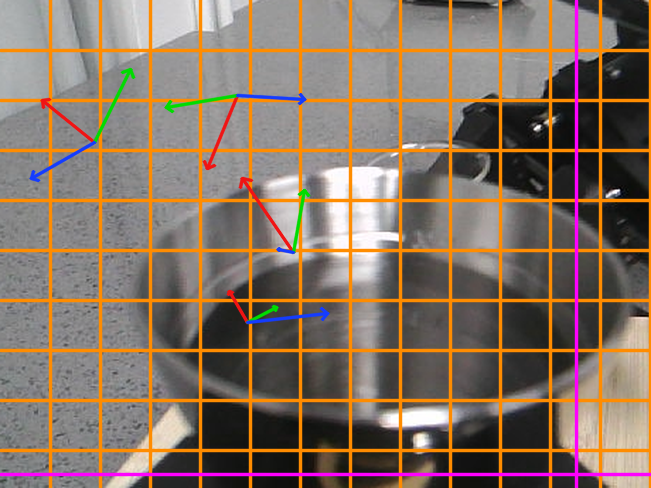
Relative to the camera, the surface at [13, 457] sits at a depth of 28.8 cm.
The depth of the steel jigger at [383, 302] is 10.1 cm.
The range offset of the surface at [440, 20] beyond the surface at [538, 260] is 79.7 cm.
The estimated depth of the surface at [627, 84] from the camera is 25.9 cm.
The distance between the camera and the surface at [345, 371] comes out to 9.8 cm.
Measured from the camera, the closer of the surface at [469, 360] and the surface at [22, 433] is the surface at [469, 360].
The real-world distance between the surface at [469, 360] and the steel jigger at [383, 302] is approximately 1.5 cm.
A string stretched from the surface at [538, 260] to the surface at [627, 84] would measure 19.8 cm.
